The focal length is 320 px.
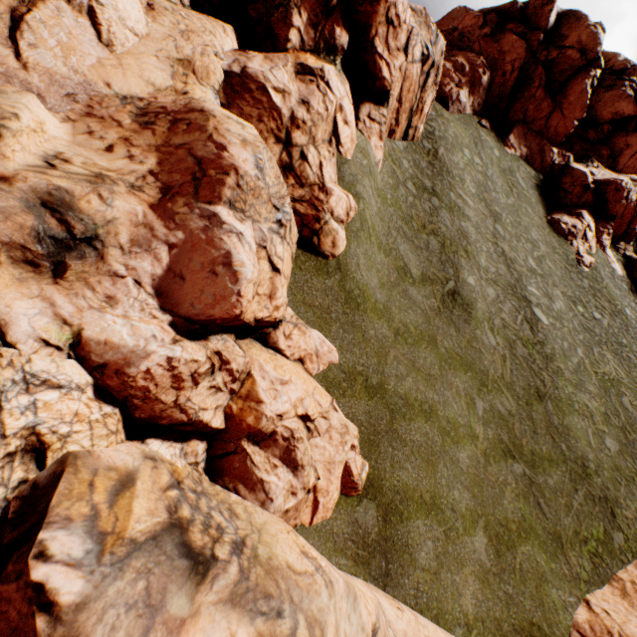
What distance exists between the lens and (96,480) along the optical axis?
17.9 feet

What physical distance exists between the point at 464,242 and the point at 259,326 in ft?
52.9

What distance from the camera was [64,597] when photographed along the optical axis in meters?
4.02

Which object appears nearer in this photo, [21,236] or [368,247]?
[21,236]

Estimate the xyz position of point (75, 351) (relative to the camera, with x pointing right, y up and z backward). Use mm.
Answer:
(-4698, -644, -6148)

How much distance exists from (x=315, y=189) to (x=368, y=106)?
8.27 m

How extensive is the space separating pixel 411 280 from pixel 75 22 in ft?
49.2

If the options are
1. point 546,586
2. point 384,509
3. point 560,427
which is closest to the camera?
point 384,509

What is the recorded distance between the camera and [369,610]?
7.84 m

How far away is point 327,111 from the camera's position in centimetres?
1369

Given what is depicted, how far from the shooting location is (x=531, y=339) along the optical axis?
67.2 ft

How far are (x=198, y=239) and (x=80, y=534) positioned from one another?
575 cm

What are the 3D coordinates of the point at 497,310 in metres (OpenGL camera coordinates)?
(11.29, 0.53, -20.12)

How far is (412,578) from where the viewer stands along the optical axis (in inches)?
421

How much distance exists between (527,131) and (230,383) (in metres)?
39.3

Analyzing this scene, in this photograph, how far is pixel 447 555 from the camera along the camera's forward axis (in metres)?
11.8

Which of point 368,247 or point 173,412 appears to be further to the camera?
point 368,247

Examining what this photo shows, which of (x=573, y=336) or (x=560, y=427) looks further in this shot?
(x=573, y=336)

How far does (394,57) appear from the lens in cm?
1684

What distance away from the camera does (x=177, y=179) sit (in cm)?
780

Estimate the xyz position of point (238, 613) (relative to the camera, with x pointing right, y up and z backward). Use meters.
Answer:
(-1.38, -5.09, -5.49)

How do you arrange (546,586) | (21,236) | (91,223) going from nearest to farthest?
(21,236) < (91,223) < (546,586)

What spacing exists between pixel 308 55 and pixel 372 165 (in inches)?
226
